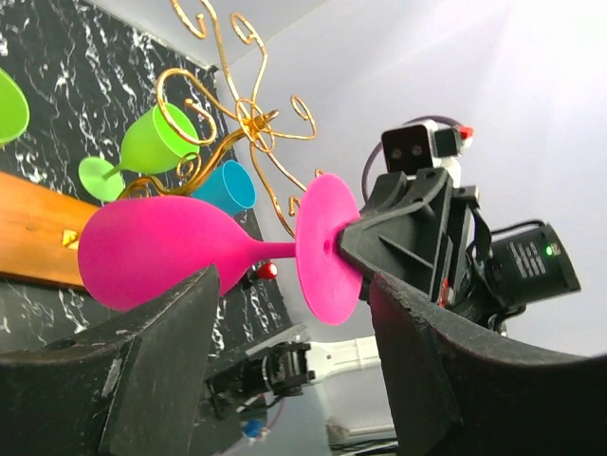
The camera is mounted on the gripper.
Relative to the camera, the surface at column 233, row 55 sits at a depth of 1028 millimeters.
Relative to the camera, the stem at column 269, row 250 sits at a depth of 199 millimeters.
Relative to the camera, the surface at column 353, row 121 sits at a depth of 879 millimeters.
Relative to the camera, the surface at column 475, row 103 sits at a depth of 755 millimeters.
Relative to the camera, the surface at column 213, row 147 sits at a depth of 892 millimeters.
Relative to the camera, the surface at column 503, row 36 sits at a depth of 733 millimeters.
